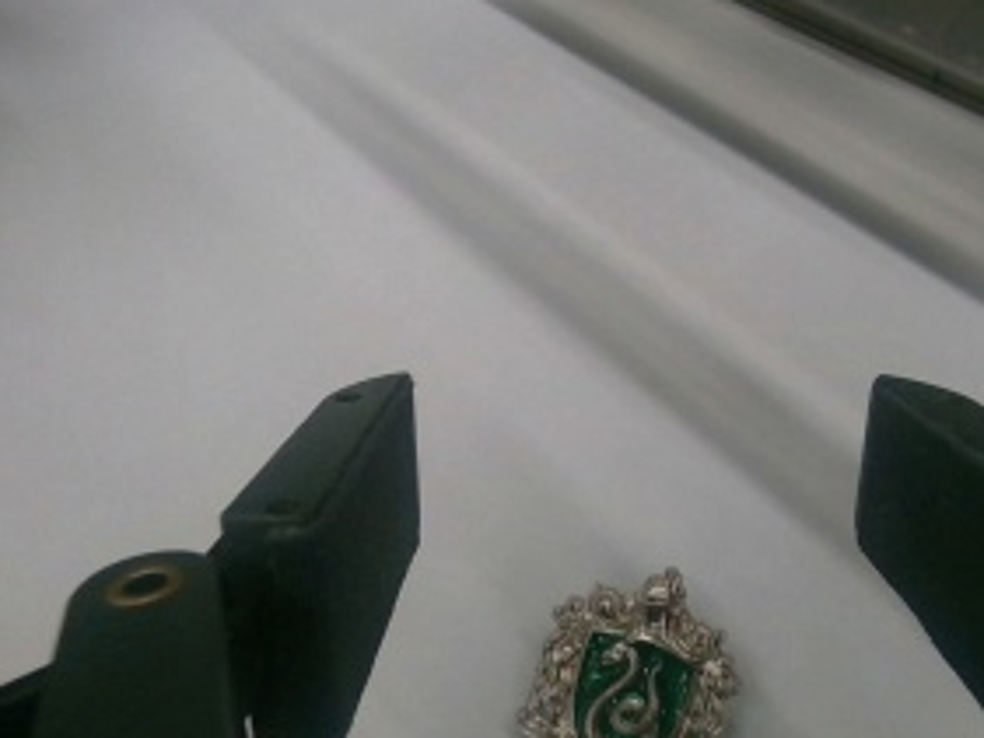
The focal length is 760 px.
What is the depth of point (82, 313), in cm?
19.5
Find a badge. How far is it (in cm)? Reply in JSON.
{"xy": [632, 680], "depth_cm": 12.7}
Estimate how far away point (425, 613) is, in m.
0.147
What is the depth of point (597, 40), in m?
0.239
